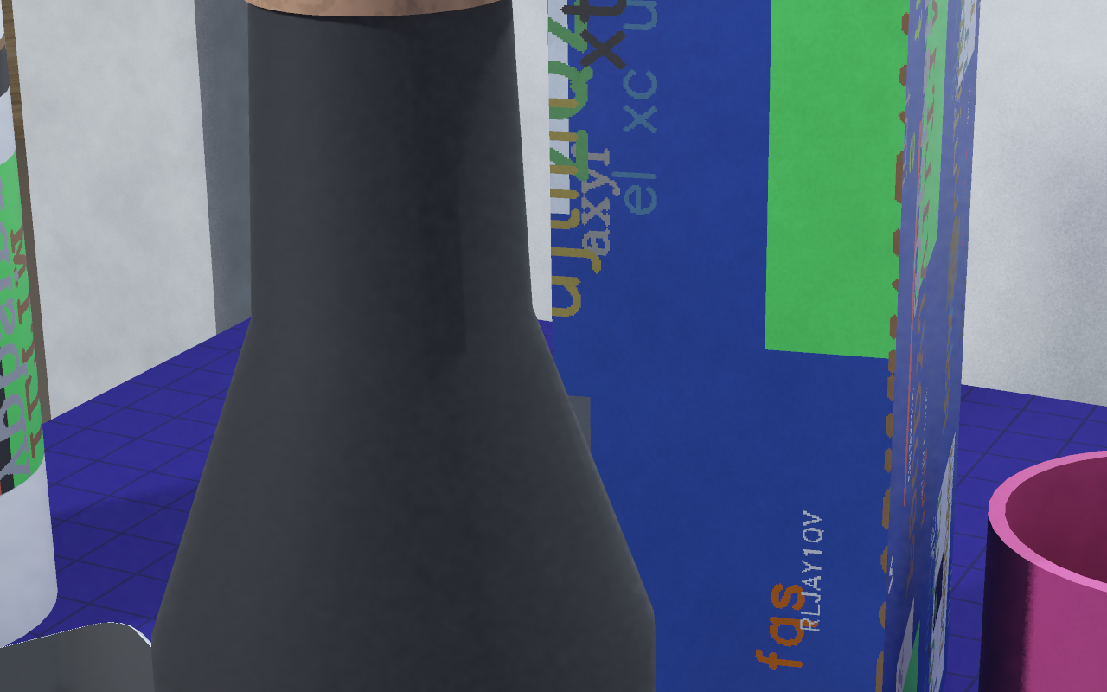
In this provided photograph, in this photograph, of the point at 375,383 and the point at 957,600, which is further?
the point at 957,600

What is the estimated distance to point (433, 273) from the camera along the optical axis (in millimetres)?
239

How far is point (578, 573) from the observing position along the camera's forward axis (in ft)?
0.822

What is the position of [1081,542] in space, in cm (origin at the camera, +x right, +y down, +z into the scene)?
(10.2, 3.8, 43.4)

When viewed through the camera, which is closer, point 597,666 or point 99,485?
point 597,666

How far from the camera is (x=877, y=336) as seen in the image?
36.2 centimetres

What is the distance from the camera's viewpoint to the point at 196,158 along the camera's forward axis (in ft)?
4.860

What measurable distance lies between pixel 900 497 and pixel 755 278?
0.053m

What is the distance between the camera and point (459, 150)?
0.777ft

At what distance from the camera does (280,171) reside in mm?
239

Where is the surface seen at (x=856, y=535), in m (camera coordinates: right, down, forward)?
(0.050, 0.032, 0.374)

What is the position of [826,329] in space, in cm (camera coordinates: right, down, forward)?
(4.4, -0.3, 36.4)

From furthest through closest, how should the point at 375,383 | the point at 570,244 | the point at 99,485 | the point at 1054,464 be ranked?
1. the point at 99,485
2. the point at 1054,464
3. the point at 570,244
4. the point at 375,383

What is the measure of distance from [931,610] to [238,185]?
108.8 cm

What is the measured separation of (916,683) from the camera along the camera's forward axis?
0.456 meters

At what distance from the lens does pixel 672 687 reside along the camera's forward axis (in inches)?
15.44

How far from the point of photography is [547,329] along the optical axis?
2.601 ft

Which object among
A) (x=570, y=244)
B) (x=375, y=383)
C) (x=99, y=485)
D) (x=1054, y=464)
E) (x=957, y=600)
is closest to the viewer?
(x=375, y=383)

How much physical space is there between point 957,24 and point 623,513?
12.5 cm

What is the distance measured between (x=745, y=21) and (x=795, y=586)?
97mm

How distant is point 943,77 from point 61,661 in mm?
261
